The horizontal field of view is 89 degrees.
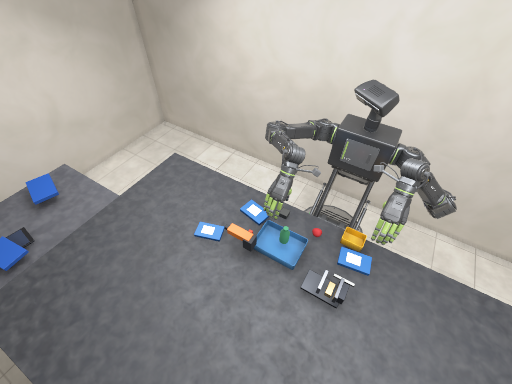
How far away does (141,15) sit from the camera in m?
2.450

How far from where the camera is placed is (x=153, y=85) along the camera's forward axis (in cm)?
297.5

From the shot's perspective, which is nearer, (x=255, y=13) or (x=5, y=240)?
(x=5, y=240)

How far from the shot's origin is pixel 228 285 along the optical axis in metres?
1.115

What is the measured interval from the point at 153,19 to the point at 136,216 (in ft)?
6.709

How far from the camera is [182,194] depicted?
4.771 ft

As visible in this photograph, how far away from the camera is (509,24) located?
129.0 centimetres

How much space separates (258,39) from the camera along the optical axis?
2.008 m

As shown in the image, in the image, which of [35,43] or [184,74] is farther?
[184,74]

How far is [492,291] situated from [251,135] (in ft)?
7.755

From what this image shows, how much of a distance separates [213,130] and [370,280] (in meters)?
2.340

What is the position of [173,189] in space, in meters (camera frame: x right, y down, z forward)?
(-0.467, -0.014, 1.478)

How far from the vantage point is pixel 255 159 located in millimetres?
2876

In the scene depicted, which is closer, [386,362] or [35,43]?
[386,362]

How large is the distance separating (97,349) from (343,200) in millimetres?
2159

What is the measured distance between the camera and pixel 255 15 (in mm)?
1904

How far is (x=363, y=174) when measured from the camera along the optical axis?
1.372 meters

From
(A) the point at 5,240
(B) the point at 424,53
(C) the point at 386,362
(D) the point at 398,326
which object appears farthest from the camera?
(B) the point at 424,53

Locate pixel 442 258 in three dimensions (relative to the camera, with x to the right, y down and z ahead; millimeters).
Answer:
(1508, 538, 2111)

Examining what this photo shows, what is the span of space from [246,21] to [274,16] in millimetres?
243

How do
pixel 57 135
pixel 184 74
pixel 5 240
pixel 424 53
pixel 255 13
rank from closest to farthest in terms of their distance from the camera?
pixel 5 240 → pixel 424 53 → pixel 255 13 → pixel 57 135 → pixel 184 74

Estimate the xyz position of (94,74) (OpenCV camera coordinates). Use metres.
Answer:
(-1.468, -1.068, 2.372)

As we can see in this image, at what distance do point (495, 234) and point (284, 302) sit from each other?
1978 millimetres
